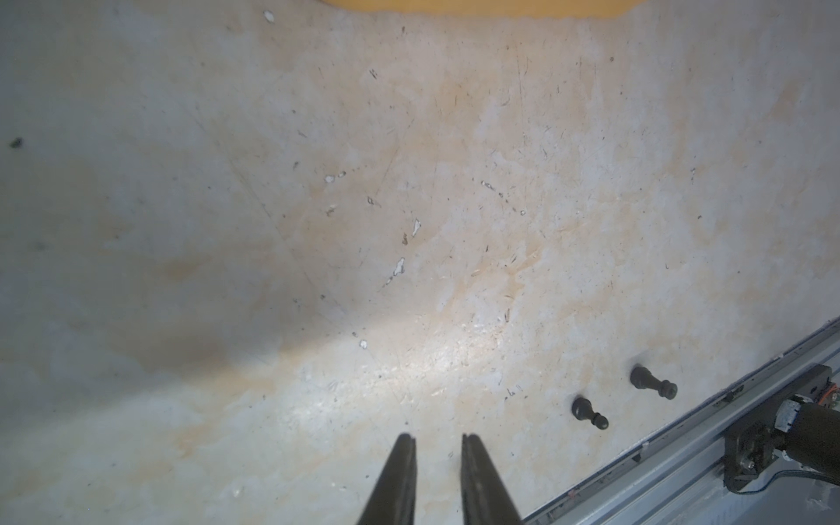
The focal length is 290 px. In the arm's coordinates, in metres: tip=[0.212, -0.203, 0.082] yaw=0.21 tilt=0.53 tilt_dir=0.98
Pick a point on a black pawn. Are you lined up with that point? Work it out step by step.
Black pawn: pixel (582, 407)
Where the gripper would land: (378, 360)
Offset right in the image: about 0.147 m
Offset up in the image: about -0.054 m
Image right, in the arm's axes = (cos(yaw), sin(yaw)) = (cos(0.21), sin(0.21)) = (0.978, 0.208)
Image up, in the arm's axes = (-sin(yaw), cos(yaw)) = (-0.208, 0.978)
Move = offset right * image right + offset up * image up = 0.147 * (0.978, 0.208) + (-0.054) * (-0.208, 0.978) = (0.155, -0.022) m
New position = tip + move = (0.212, -0.203) + (0.155, -0.022) = (0.367, -0.225) m
Length of the move = sqrt(0.155^2 + (-0.022)^2) = 0.157 m
Lined up (within 0.02 m)? 0.157 >= 0.02, so no
